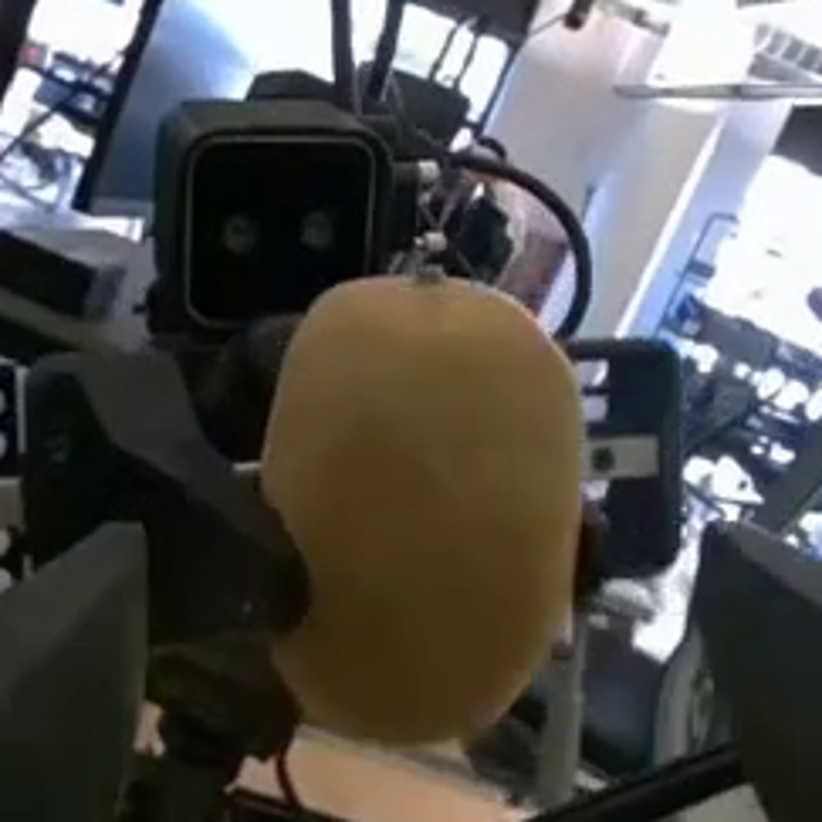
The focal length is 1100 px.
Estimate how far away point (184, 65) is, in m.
0.999
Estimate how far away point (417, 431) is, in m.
0.149
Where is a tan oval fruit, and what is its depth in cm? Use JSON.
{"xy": [424, 438], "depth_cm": 14.9}
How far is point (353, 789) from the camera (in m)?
0.738
